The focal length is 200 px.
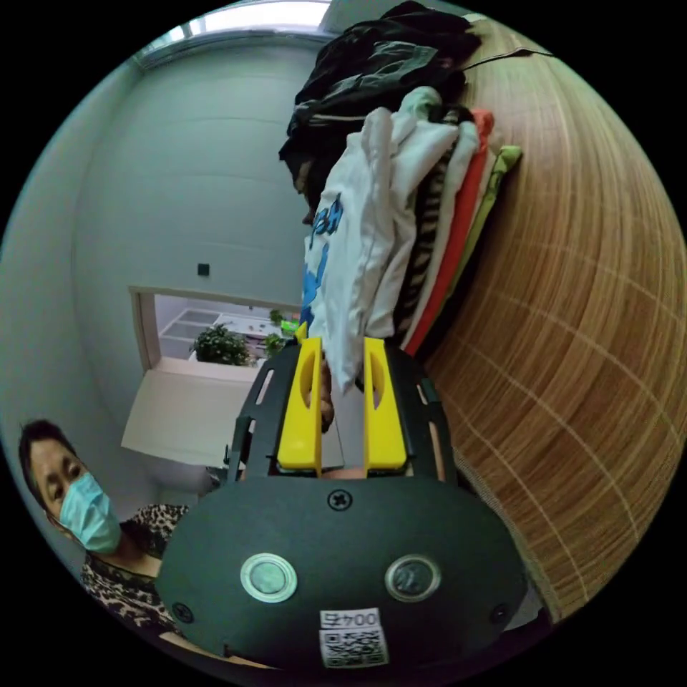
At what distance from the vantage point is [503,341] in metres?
0.188

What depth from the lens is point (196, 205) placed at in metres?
1.091

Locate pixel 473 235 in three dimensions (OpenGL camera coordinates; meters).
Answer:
(0.160, 0.145, -0.197)

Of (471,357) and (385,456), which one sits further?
(471,357)

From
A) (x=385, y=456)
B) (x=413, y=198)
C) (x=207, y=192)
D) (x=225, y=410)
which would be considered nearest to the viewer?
(x=385, y=456)

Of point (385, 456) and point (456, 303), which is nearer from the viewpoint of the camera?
point (385, 456)

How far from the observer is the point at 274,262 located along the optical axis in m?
1.547

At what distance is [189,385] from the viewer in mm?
1670

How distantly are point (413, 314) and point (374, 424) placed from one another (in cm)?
21.1

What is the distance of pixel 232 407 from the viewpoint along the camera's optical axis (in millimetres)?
1724

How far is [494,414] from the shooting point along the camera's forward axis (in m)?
0.186

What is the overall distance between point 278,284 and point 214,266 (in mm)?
600

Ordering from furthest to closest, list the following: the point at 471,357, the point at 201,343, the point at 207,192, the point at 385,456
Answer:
the point at 201,343, the point at 207,192, the point at 471,357, the point at 385,456

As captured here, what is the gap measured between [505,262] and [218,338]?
3.046m

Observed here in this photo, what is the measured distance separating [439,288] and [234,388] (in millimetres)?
2172

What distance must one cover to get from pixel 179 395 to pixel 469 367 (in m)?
2.272

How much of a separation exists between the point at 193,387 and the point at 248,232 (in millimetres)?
1588

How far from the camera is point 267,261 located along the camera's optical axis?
1525mm

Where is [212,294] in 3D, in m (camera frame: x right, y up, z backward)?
(-1.183, 0.490, -1.494)

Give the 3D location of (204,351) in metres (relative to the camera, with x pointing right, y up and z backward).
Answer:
(-1.957, -0.013, -2.335)

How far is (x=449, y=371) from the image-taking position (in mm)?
260

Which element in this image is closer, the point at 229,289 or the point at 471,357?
the point at 471,357

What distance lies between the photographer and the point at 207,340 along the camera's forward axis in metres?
2.347
